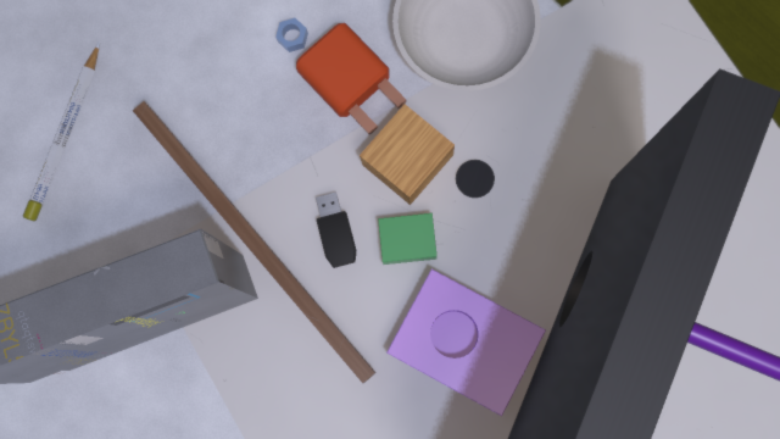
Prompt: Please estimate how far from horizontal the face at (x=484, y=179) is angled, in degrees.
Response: 0 degrees

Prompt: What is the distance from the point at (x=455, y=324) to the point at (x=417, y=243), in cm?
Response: 5 cm

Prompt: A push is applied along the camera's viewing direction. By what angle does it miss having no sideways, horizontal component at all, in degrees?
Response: 10 degrees

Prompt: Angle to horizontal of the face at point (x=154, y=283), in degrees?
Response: 0 degrees

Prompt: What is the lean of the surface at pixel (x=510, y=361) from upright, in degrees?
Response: 90 degrees

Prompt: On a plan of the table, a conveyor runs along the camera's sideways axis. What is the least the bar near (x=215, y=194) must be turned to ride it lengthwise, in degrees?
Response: 49 degrees

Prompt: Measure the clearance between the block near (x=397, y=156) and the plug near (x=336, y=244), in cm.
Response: 2 cm

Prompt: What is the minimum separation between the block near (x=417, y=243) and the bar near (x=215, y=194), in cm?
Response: 4 cm

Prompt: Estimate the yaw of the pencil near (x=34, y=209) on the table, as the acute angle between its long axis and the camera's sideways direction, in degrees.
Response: 72 degrees

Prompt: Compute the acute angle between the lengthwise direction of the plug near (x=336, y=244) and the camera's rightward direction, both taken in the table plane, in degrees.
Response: 75 degrees

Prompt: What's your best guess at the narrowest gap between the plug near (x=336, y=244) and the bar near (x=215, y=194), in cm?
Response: 2 cm

